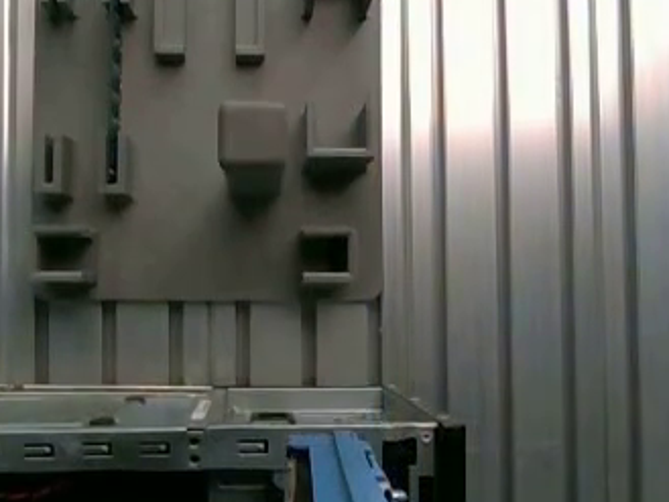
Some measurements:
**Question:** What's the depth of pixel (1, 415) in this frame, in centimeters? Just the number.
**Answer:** 33.7

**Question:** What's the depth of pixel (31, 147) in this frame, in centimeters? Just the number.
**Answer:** 47.5

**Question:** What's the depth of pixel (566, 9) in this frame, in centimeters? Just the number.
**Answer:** 51.2

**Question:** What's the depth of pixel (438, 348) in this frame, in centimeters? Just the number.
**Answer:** 48.8

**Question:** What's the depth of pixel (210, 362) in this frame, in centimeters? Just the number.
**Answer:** 47.4

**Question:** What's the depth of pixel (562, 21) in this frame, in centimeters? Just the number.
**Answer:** 51.1

